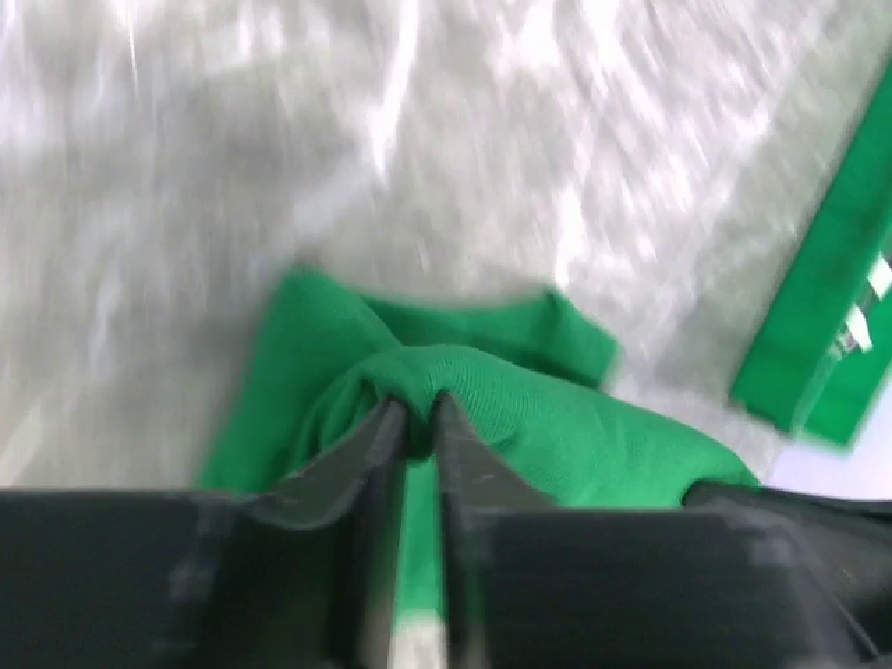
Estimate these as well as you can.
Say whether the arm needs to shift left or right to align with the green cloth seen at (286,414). Relative to the end effector, the green cloth seen at (286,414) falls on the left.
